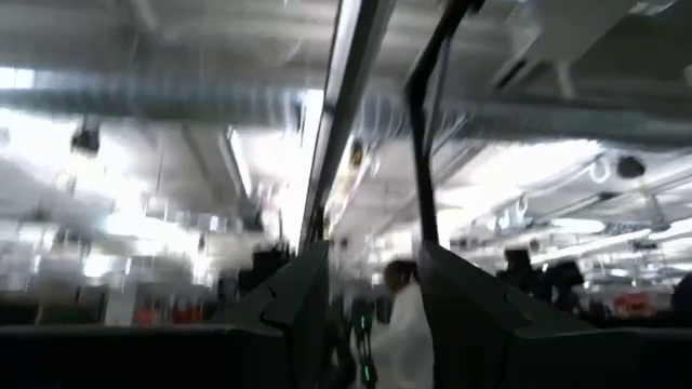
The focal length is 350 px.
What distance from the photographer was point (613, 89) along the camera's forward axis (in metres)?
2.420

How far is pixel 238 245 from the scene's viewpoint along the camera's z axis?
4.989m

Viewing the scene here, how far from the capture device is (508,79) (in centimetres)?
238.2

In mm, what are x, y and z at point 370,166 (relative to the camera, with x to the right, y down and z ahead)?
(237, -329, 3790)

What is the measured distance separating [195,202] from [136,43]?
8.435ft

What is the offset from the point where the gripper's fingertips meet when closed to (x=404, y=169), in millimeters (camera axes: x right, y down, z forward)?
(609, -329, 3737)

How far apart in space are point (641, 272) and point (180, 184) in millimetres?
5771

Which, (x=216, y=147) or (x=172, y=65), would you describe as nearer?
(x=172, y=65)

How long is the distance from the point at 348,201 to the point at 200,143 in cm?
190.6

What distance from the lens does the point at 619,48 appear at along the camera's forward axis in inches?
84.87

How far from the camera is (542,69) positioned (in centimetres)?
232.2

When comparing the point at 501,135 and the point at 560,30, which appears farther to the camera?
the point at 501,135

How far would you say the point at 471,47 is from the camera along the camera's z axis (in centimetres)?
212.5

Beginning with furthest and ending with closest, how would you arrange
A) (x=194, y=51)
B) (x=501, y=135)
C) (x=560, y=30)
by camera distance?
(x=501, y=135) → (x=194, y=51) → (x=560, y=30)

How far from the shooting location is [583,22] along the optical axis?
161.2 cm

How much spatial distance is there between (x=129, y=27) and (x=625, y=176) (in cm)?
458.5

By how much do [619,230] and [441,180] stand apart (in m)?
2.864

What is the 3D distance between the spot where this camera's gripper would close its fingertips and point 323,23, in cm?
207.7

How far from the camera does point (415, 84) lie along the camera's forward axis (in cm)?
99.8

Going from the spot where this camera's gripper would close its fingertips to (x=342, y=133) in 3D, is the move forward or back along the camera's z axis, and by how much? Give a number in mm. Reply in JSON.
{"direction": "forward", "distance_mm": 1754}

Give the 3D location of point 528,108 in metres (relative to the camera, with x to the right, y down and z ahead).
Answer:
(1.347, -0.666, 2.608)

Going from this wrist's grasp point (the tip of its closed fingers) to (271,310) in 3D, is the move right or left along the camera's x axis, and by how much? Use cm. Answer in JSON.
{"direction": "left", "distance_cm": 2.4}

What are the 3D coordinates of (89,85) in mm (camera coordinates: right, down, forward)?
(-1705, -734, 2279)

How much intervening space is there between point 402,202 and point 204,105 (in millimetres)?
2722

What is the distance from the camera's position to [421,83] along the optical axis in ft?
3.230

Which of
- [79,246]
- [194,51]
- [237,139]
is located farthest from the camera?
[79,246]

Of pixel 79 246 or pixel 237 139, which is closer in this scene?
pixel 237 139
